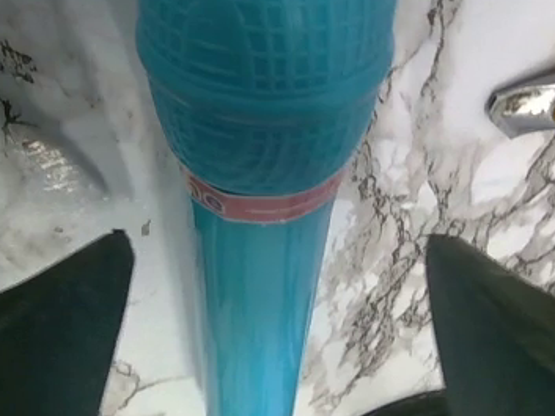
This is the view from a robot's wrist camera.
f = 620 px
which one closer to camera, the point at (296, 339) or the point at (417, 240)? point at (296, 339)
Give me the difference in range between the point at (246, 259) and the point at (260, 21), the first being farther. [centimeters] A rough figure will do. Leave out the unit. 5
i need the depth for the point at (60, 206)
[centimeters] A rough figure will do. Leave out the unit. 16
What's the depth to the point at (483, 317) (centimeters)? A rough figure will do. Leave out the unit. 10
